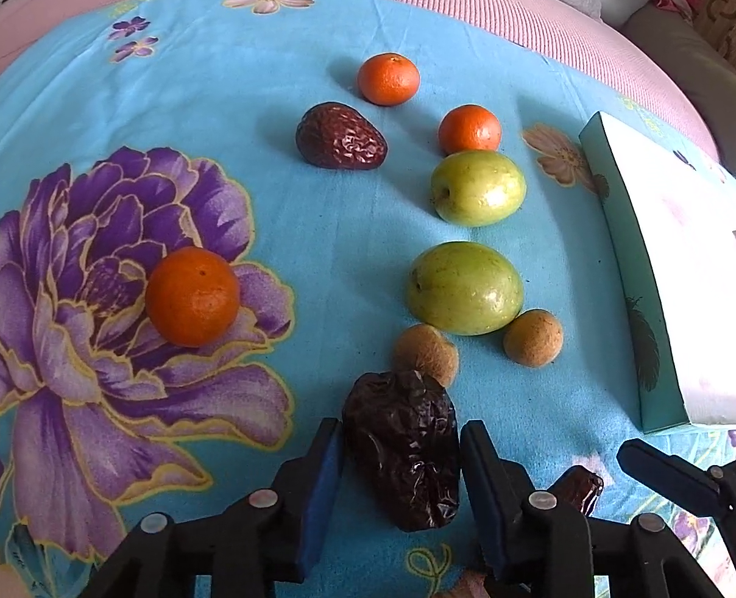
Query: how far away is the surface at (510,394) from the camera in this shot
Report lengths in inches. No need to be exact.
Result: Its depth is about 6 in.
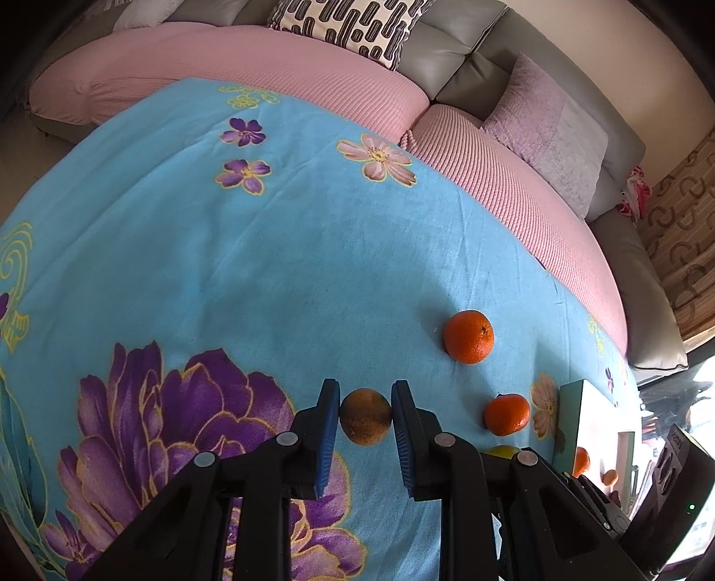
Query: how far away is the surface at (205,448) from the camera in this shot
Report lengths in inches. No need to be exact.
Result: Its depth is about 4 in.
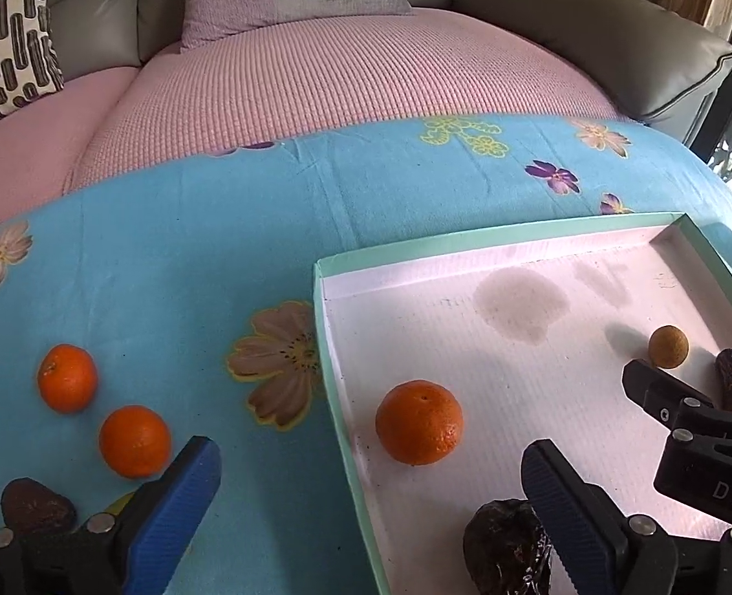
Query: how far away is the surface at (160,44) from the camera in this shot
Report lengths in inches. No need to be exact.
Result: Its depth is about 25 in.
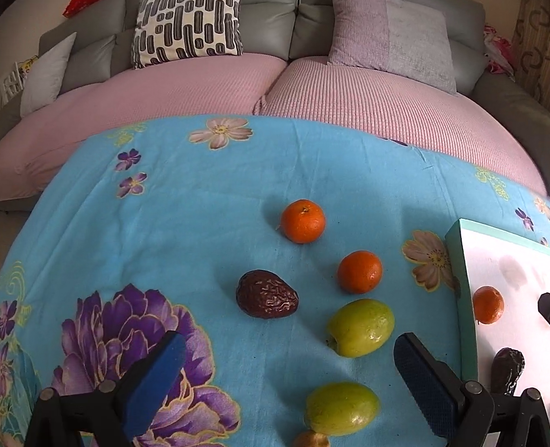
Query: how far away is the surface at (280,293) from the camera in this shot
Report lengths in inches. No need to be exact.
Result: Its depth is about 7 in.
